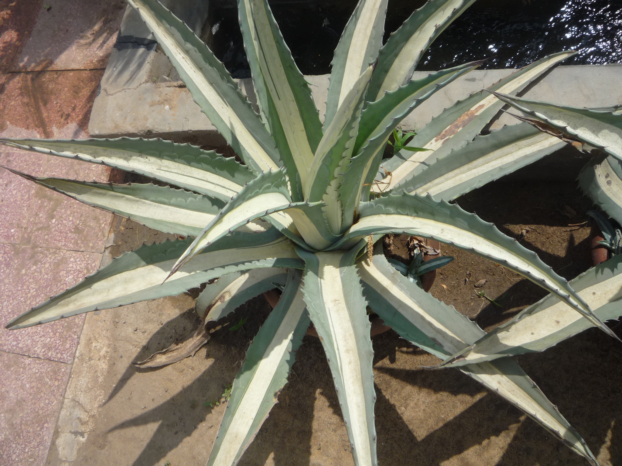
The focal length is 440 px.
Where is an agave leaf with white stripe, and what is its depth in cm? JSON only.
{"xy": [156, 268], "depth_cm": 62.1}
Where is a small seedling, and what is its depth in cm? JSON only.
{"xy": [404, 141], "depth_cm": 88.4}
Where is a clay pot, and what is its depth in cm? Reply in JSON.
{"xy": [373, 319], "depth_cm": 84.0}
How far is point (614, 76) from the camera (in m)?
0.879
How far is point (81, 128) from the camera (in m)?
1.238
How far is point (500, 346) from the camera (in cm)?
60.3
